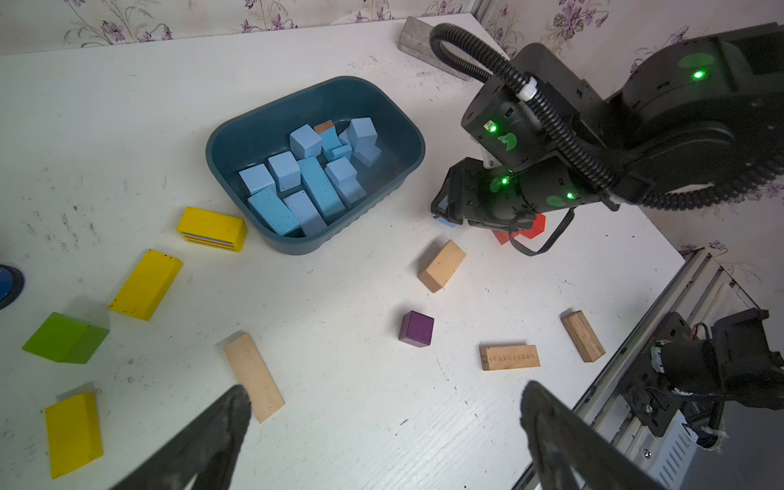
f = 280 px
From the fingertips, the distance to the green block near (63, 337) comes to 296 millimeters.
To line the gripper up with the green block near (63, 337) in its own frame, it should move 265 millimeters left and 79 millimeters down.
